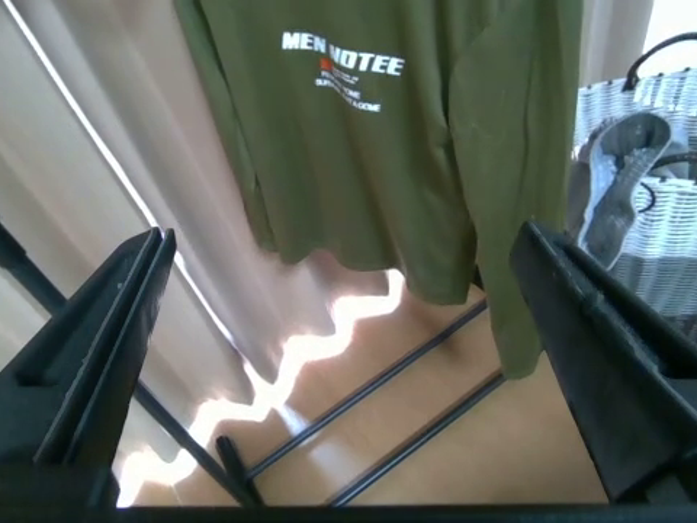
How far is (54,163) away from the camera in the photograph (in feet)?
1.872

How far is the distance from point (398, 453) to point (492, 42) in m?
0.803

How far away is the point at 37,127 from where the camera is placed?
53.9 cm

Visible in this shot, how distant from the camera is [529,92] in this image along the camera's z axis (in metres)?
0.378

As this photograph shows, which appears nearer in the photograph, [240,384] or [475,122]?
[475,122]

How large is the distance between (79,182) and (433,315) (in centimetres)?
80.7

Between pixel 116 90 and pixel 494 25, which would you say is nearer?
pixel 494 25

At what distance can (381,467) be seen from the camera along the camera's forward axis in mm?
936

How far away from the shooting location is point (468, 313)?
3.662 ft

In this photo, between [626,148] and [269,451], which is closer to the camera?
[626,148]

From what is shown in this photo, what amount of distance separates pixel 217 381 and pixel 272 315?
17.6cm

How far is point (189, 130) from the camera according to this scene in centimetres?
66.0

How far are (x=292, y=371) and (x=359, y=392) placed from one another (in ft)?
0.512

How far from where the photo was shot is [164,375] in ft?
2.842

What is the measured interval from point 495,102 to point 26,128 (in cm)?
52.2

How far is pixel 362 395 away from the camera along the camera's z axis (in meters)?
1.036

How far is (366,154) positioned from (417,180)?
6.0 centimetres

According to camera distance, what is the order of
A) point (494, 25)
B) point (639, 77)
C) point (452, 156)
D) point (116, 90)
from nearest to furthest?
point (494, 25)
point (452, 156)
point (116, 90)
point (639, 77)

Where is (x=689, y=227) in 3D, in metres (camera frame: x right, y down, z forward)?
(0.462, -0.047, 0.683)

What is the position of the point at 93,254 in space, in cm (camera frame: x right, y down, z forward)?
(-37.3, -1.0, 66.4)

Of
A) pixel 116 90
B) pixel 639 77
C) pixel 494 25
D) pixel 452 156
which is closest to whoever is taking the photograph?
pixel 494 25

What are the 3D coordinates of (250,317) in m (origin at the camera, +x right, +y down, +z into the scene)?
(-0.193, 0.109, 0.921)

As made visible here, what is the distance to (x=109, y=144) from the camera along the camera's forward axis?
60.1cm
